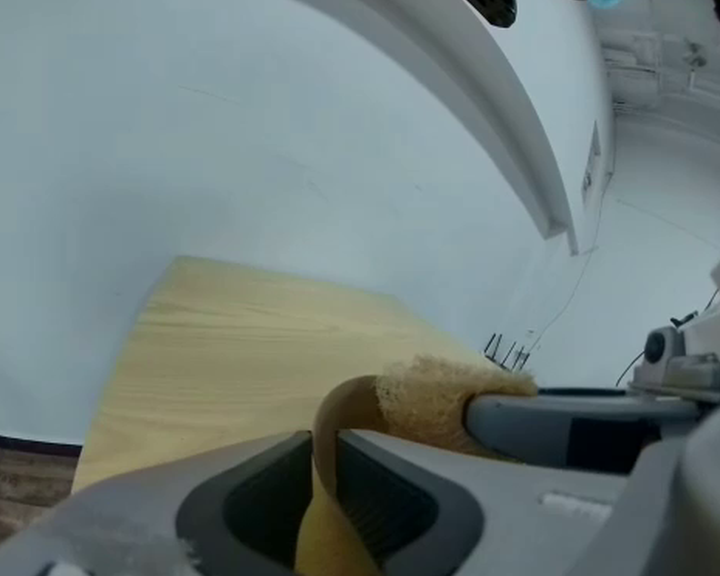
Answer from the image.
Of the point at x=319, y=150 and the point at x=335, y=327, which is a longer way from the camera? Answer in a sentence. Answer: Between the point at x=319, y=150 and the point at x=335, y=327, the object deeper in the scene is the point at x=319, y=150.
What is the depth value of the point at x=298, y=168? Answer in a sentence. Answer: The distance from the camera to the point at x=298, y=168 is 43.4 cm.
whats closer to the camera the point at x=397, y=149 or the point at x=147, y=274
Answer in a sentence. Answer: Looking at the point at x=397, y=149 and the point at x=147, y=274, the camera sits closer to the point at x=147, y=274.
